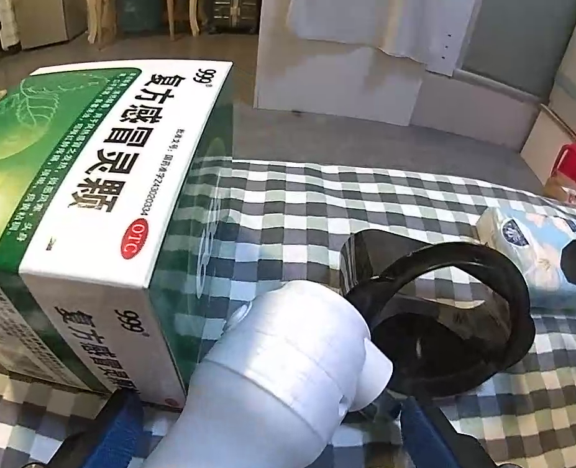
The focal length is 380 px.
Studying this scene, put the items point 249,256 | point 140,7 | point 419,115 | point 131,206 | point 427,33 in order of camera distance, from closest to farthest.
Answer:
1. point 131,206
2. point 249,256
3. point 427,33
4. point 419,115
5. point 140,7

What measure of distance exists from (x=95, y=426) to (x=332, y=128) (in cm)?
132.2

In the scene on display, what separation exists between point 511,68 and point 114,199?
167.2cm

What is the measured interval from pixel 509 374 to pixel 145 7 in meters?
2.61

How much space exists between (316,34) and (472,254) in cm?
122.5

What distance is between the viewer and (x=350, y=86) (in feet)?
4.29

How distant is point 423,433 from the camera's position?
0.09 meters

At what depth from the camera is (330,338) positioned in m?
0.10

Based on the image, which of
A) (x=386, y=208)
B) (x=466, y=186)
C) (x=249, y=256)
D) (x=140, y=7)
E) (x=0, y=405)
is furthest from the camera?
(x=140, y=7)

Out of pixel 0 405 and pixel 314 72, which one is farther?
pixel 314 72

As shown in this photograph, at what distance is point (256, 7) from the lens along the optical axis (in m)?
2.07

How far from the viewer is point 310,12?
106.7cm

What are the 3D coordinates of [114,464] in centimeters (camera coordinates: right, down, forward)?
(-4.4, 5.7, 7.7)

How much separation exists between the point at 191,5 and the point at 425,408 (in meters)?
2.47

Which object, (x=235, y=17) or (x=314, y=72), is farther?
(x=235, y=17)

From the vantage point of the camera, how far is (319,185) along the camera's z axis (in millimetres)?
199

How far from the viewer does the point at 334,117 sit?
1.39m

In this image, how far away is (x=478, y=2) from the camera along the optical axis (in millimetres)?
1098

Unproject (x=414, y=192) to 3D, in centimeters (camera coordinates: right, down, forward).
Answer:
(6.9, -2.4, 20.4)

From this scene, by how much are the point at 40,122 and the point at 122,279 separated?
2.39 inches

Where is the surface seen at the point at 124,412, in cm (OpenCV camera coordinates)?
(-4.5, 4.8, 8.9)

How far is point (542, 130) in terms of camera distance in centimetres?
133.4

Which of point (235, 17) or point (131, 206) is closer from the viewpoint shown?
point (131, 206)
